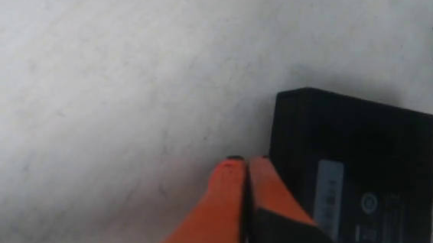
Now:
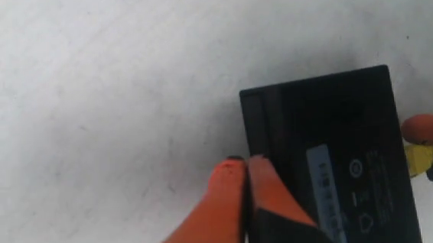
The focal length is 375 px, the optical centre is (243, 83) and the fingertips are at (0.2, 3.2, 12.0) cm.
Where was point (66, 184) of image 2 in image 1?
[35, 181]
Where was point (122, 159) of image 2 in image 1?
[106, 153]
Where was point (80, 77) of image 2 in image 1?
[59, 51]
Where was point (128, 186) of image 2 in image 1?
[110, 185]
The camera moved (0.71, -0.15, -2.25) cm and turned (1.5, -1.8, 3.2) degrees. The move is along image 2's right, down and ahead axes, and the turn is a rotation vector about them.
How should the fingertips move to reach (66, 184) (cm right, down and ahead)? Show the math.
Same point in image 1: (35, 181)
Lens distortion: small
With the camera's turn undone = (35, 181) rotated by (-1.5, 1.8, -3.2) degrees = (55, 201)
Shift in y = 201 − 184 = 17 px
Pixels from centre = 201 − 83 = 118 px
Depth = (focal length × move down − pixels from centre × move ahead) ÷ shift = (375 × (-0.15) − 118 × (-2.25)) ÷ 17 = (-56.25 − (-265.5)) ÷ 17 = 209.25 ÷ 17 = 12.3 cm
Right of the camera = (x − centre x) × depth ÷ focal length = (66 − 243) × 12.3 ÷ 375 = -5.8 cm
Down from the camera = (y − centre y) × depth ÷ focal length = (184 − 83) × 12.3 ÷ 375 = 3.3 cm
From the fingertips = (right, down, depth) − fingertips = (-5.8, 3.3, 12.3) − (0.2, 3.2, 12.0) = (-6.0, 0.1, 0.3) cm
Would the fingertips close on that exact spot? no
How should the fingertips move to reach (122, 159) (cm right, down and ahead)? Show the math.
Same point in image 1: (106, 153)
Lens distortion: small
With the camera's turn undone = (106, 153) rotated by (-1.5, 1.8, -3.2) degrees = (123, 170)
Shift in y = 170 − 159 = 11 px
Pixels from centre = 170 − 83 = 87 px
Depth = (focal length × move down − pixels from centre × move ahead) ÷ shift = (375 × (-0.15) − 87 × (-2.25)) ÷ 11 = (-56.25 − (-195.75)) ÷ 11 = 139.5 ÷ 11 = 12.7 cm
Right of the camera = (x − centre x) × depth ÷ focal length = (122 − 243) × 12.7 ÷ 375 = -4.1 cm
Down from the camera = (y − centre y) × depth ÷ focal length = (159 − 83) × 12.7 ÷ 375 = 2.6 cm
From the fingertips = (right, down, depth) − fingertips = (-4.1, 2.6, 12.7) − (0.2, 3.2, 12.0) = (-4.3, -0.6, 0.7) cm
Would the fingertips close on that exact spot? maybe
